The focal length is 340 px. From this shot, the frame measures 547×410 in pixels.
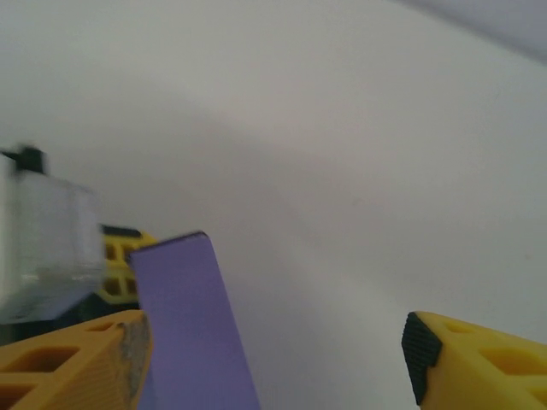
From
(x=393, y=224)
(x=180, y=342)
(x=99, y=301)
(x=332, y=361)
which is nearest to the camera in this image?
(x=180, y=342)

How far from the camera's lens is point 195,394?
5.32 inches

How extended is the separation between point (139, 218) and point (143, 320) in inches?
8.10

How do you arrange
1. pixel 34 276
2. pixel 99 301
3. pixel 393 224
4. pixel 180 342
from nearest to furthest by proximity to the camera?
pixel 34 276
pixel 180 342
pixel 99 301
pixel 393 224

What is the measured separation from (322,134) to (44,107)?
0.27m

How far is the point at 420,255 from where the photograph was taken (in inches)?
11.23

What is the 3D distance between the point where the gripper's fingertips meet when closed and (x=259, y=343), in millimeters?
176

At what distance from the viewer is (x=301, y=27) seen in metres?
0.37

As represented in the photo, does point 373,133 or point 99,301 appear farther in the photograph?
point 373,133

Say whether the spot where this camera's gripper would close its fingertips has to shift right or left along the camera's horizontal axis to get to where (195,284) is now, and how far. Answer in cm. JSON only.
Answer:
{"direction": "left", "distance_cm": 3.7}

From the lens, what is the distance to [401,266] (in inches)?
11.05

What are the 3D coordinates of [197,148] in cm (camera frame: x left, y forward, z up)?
(7.2, 30.8, 5.2)

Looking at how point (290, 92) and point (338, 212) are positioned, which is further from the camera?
point (290, 92)

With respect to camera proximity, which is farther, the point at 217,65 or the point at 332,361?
the point at 217,65

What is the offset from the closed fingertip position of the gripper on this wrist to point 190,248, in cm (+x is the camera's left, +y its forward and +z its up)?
(4.1, 6.2, 1.5)

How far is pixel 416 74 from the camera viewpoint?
35.4cm

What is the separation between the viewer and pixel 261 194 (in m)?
0.30

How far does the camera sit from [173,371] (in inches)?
5.37

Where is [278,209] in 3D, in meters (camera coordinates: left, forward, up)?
(-0.002, 0.292, -0.005)

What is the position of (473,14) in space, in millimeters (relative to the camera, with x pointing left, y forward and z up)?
(-225, 375, 216)

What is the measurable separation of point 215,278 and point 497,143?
0.32 meters

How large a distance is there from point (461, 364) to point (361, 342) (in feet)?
0.68

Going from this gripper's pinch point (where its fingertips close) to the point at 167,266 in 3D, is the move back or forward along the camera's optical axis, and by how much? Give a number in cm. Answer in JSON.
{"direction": "forward", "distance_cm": 5.8}

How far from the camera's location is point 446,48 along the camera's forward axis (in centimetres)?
37.0

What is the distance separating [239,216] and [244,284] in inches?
2.25

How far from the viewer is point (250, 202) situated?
0.960 ft
